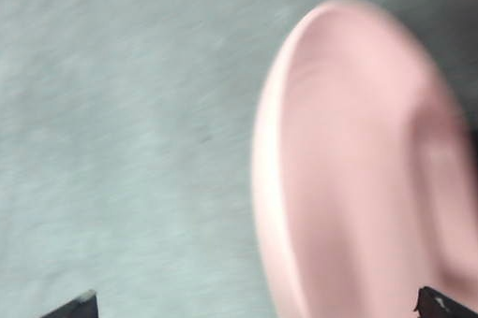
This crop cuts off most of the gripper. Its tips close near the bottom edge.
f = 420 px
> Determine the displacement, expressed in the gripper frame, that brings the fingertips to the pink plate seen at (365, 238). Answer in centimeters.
Go 5.4 centimeters to the right, 2.5 centimeters down and 9.5 centimeters forward.
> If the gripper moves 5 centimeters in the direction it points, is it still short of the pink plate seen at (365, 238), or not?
yes
